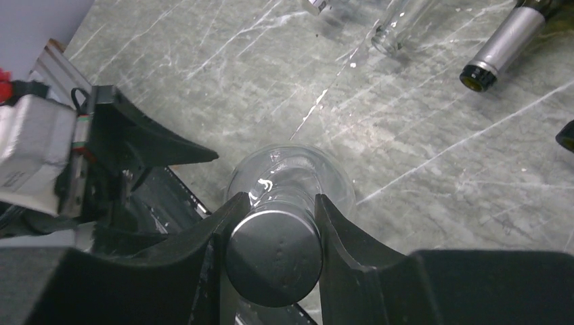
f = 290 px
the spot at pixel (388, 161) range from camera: 0.316 m.
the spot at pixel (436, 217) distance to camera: 0.291 m.
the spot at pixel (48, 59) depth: 0.579 m.
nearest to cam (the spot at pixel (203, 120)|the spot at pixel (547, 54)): The spot at pixel (547, 54).
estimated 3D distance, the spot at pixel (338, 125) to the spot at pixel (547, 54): 0.209 m.
